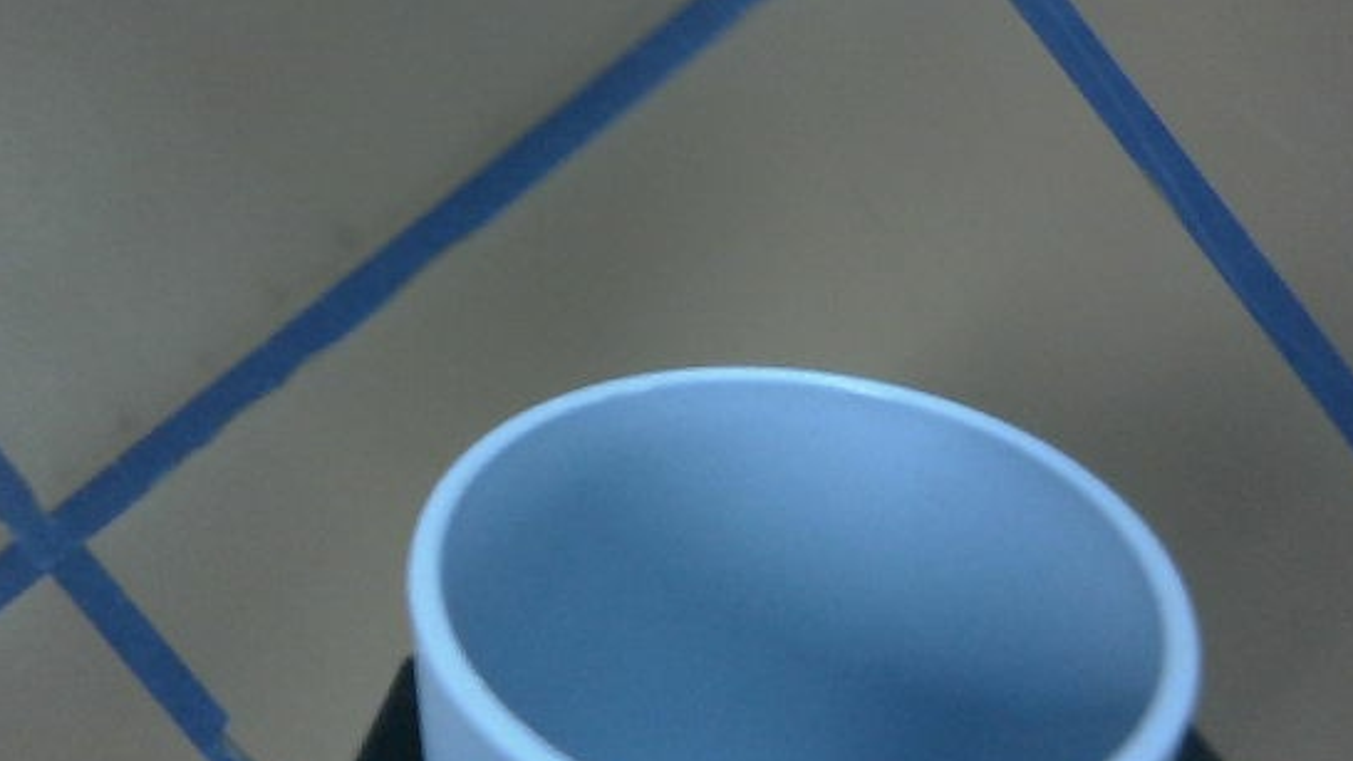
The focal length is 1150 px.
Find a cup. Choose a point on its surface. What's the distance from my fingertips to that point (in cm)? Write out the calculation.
Where the fingertips would meet: at (757, 691), depth ≈ 16.0 cm
Cup: at (752, 618), depth ≈ 16.4 cm
Forward = object depth - fingertip depth = 16.4 - 16.0 = 0.4 cm
Right of the fingertips ≈ 0.0 cm
Down from the fingertips ≈ -0.9 cm
Total distance = sqrt(forward^2 + right^2 + down^2) = sqrt(0.4^2 + 0.0^2 + (-0.9)^2) = 1.0 cm
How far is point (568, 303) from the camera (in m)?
0.247
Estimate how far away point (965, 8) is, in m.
0.245
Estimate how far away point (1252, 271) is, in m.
0.248
